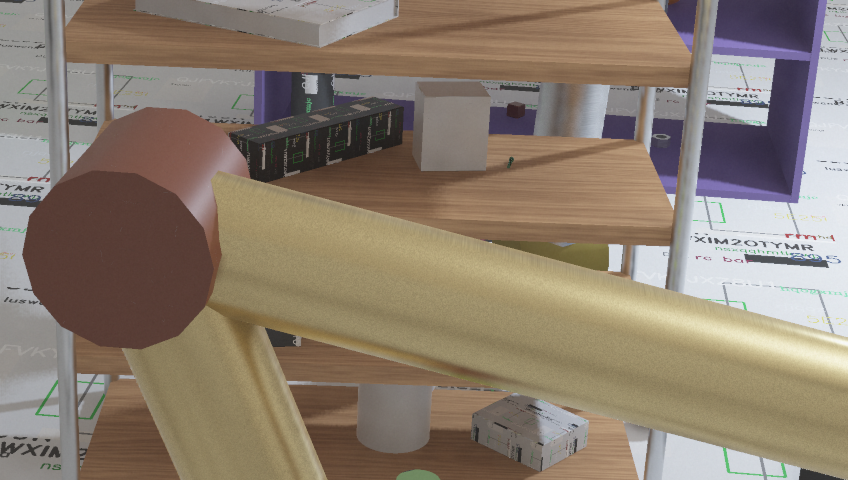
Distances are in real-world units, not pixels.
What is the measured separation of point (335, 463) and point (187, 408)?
693mm

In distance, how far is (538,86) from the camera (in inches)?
110.32

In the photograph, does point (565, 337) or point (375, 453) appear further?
point (375, 453)

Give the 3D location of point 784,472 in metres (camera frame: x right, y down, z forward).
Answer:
(0.352, 0.227, 1.618)

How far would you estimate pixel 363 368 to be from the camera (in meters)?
1.44

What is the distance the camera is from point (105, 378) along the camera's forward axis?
1689 mm

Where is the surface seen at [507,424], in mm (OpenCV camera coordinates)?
(80, 176, 1583)

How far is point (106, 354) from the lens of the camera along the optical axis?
1.43 meters

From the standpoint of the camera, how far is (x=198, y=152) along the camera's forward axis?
868 millimetres

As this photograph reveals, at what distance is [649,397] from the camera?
0.86 m

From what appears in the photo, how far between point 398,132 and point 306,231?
712 mm

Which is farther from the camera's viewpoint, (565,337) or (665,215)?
(665,215)

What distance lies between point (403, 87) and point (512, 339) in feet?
6.35

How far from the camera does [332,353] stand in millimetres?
1457

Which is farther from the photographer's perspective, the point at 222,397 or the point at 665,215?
the point at 665,215

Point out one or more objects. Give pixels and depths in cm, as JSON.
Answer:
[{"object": "box", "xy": [319, 138], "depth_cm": 147.9}]

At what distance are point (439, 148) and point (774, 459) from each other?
2.180ft

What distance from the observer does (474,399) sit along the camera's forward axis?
66.58 inches
